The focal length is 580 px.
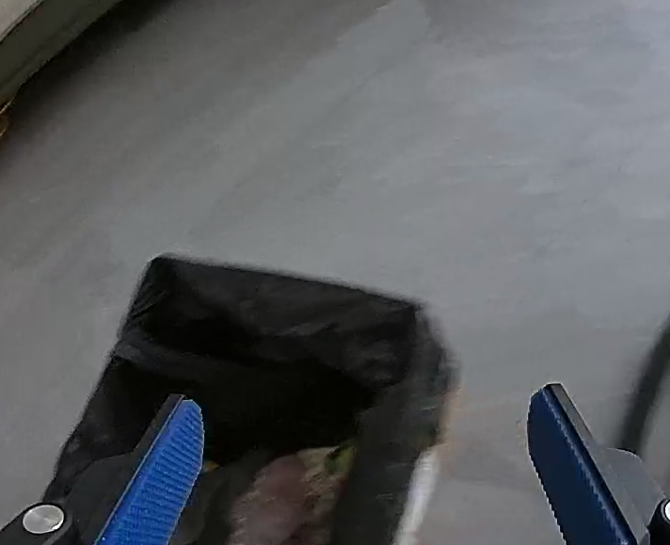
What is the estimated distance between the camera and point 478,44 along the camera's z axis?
3.094 feet

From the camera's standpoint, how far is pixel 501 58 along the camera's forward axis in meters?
0.905

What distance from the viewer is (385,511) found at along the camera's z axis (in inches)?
16.13

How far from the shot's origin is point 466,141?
2.730 ft

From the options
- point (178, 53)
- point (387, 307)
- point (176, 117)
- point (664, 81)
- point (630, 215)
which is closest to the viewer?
point (387, 307)

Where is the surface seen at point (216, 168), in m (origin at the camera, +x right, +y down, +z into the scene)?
(-0.210, -0.184, 0.999)

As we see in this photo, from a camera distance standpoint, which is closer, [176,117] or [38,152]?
[176,117]

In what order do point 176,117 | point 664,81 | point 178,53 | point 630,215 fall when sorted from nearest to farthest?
point 630,215 → point 664,81 → point 176,117 → point 178,53

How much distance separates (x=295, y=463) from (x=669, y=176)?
601 mm

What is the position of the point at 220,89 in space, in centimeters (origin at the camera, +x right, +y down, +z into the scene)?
(-23.7, -37.1, 112.6)

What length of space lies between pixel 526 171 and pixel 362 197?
0.790 feet

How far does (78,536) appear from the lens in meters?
0.075

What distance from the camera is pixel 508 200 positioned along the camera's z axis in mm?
753

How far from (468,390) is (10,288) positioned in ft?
2.978

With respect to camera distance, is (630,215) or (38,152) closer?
(630,215)

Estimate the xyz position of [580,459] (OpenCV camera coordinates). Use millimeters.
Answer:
(41, 32, 89)

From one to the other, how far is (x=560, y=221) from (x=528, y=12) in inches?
19.00

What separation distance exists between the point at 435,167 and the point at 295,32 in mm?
529

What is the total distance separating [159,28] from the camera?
54.19 inches

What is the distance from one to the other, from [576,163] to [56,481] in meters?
0.748

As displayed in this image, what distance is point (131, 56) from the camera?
1353mm

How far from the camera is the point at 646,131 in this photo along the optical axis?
0.730m

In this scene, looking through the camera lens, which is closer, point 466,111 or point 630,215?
point 630,215
